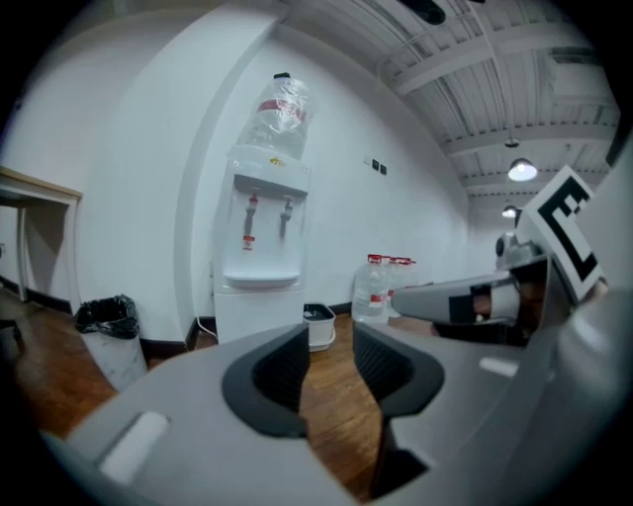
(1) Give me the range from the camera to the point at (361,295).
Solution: 40.3 in.
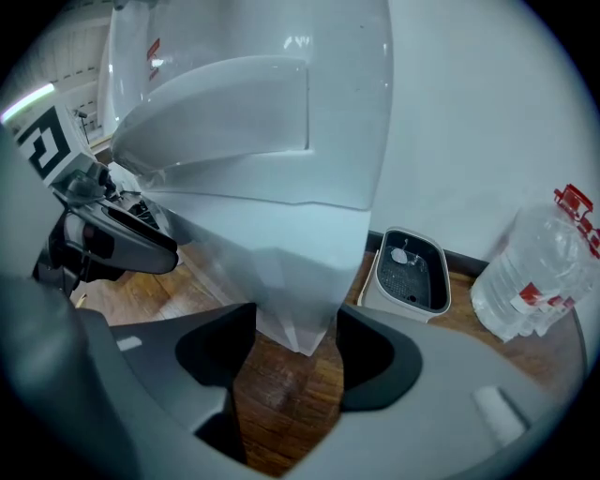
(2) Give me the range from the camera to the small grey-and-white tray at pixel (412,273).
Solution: 11.7 in.
